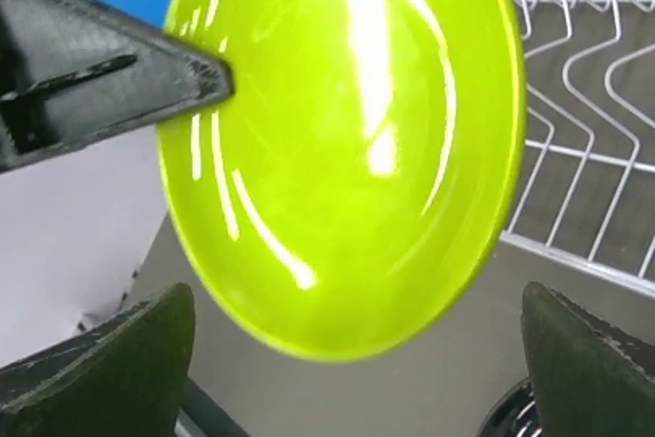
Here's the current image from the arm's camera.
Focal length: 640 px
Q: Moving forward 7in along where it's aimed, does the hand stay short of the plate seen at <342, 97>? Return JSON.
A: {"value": false}
